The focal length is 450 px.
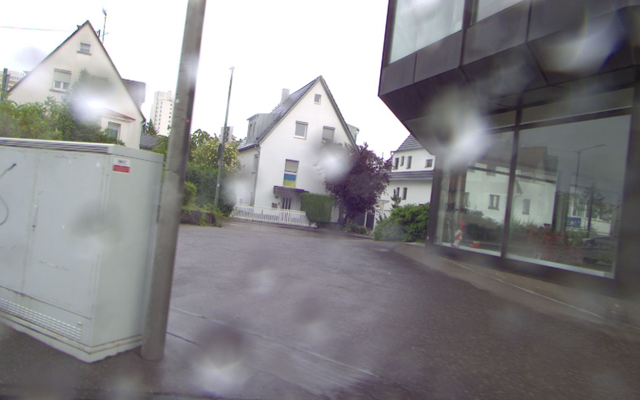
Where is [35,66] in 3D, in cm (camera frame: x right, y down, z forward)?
(-1812, -819, 2693)

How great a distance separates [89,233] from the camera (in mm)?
3091

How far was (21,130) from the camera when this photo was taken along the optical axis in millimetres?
4425

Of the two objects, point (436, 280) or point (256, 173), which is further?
point (256, 173)

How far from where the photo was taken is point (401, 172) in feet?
147

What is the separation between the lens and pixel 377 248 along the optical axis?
10.7m

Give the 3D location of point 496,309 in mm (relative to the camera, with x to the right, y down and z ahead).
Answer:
(2454, 1473, 6512)

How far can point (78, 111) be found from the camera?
2617cm

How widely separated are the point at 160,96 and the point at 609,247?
13.8 metres

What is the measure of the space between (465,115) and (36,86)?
2818cm

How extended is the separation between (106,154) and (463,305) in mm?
25133

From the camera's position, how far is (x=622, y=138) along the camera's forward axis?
12.2 meters

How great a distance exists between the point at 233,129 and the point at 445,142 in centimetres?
914

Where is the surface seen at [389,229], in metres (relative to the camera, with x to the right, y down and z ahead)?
(2.29, 0.96, 15.33)

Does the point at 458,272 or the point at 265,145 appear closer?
the point at 458,272

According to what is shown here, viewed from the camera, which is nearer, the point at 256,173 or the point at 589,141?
the point at 589,141

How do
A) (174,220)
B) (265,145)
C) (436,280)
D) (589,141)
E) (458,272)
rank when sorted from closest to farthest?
(174,220), (436,280), (458,272), (589,141), (265,145)

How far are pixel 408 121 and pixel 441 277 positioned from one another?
3.86 m

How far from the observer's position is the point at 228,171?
28.8 m

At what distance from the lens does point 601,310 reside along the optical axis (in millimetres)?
6801

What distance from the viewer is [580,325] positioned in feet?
20.4

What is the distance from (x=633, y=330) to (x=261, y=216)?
83.1ft

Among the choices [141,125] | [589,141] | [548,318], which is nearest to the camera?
[548,318]
